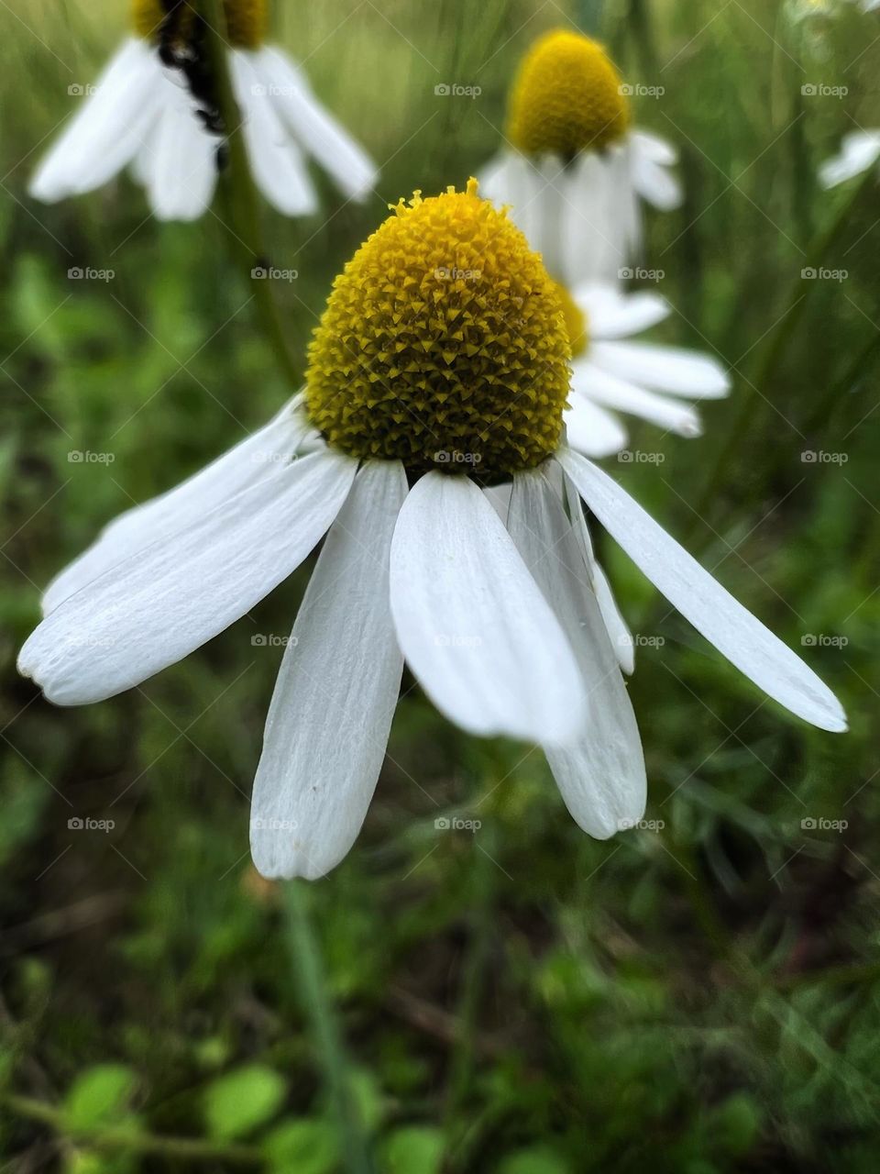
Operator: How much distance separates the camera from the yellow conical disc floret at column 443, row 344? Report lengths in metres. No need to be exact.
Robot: 0.04
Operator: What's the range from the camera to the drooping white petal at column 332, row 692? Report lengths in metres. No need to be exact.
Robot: 0.04
